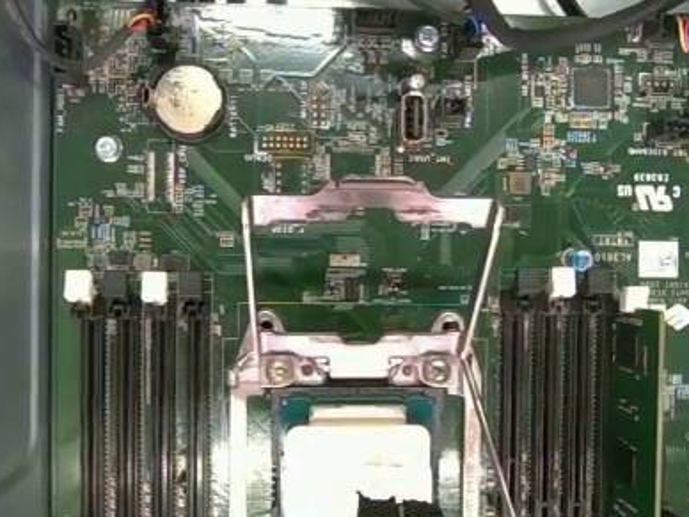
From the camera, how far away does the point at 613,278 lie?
0.201 metres

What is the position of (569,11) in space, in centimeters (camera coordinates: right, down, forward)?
(7.2, -8.0, 22.5)

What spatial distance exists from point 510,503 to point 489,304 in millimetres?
62

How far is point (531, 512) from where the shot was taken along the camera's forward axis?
217mm

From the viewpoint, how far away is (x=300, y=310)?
0.704 feet

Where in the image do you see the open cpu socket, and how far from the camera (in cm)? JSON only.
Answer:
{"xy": [261, 482], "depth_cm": 21.2}

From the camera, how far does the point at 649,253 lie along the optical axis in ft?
0.722

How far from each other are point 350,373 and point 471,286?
4.5 cm

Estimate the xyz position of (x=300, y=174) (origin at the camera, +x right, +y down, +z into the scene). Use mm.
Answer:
(-13, -25, 214)

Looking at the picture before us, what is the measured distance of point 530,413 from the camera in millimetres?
217

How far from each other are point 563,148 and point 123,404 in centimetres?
15.5

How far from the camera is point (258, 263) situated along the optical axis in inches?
8.39

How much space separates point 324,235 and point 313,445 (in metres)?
0.062

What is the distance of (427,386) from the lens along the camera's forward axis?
211mm

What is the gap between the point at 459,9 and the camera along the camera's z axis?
0.224 m
